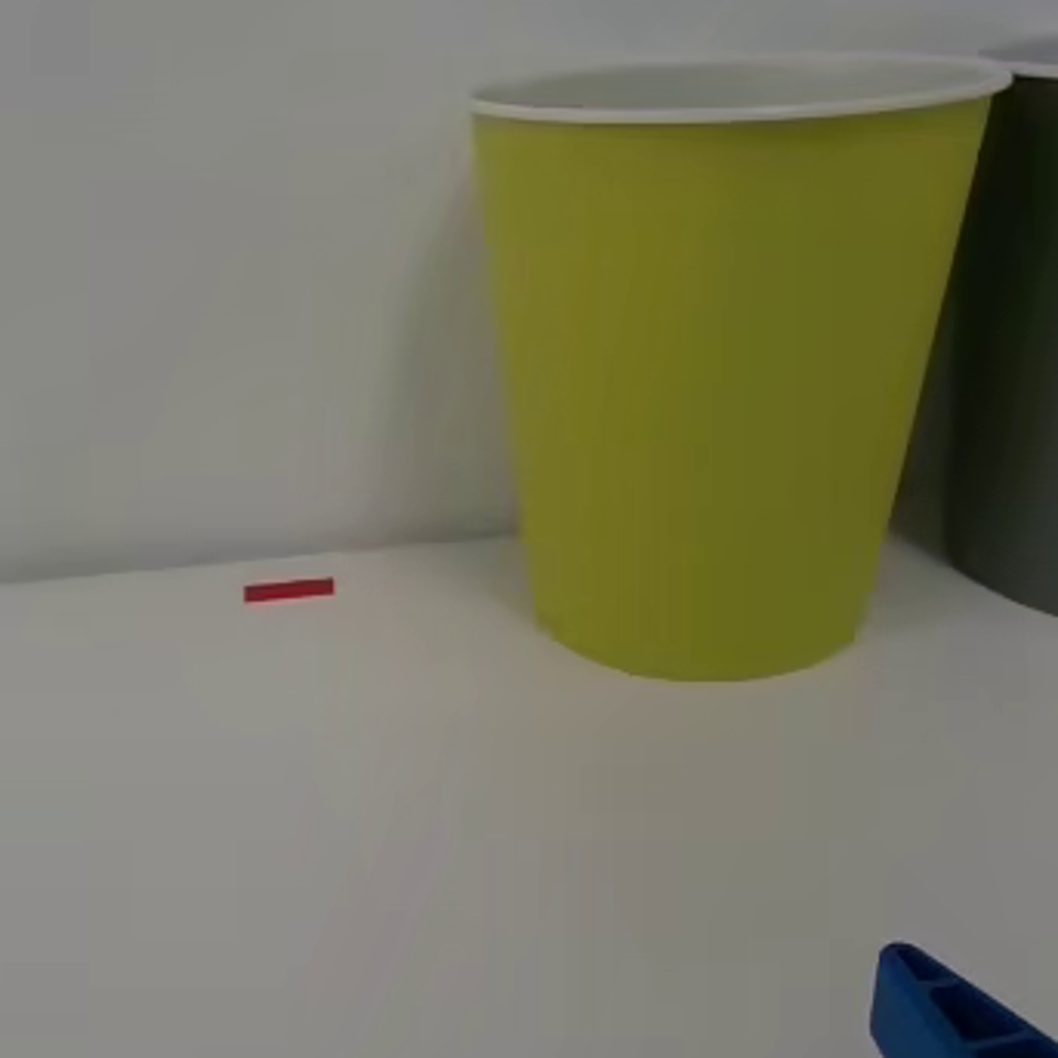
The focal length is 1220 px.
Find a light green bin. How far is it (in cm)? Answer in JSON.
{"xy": [726, 384], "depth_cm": 44.9}
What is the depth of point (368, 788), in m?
0.474
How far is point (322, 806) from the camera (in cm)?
46.3
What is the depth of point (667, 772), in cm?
47.0
